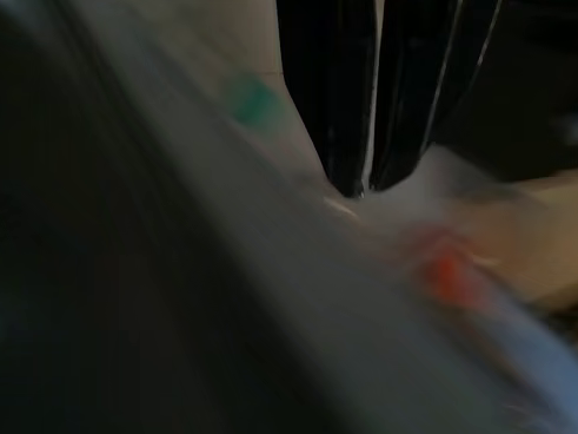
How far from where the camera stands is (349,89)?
0.078 metres

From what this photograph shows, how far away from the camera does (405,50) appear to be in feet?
0.239

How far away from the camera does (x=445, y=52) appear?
0.073 meters

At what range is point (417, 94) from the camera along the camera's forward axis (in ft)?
0.258

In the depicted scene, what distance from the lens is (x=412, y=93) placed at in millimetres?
79

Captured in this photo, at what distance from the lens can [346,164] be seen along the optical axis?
0.299 ft

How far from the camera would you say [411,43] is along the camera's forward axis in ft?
0.236

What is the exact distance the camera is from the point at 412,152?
0.090 m

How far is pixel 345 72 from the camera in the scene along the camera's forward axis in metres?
0.076
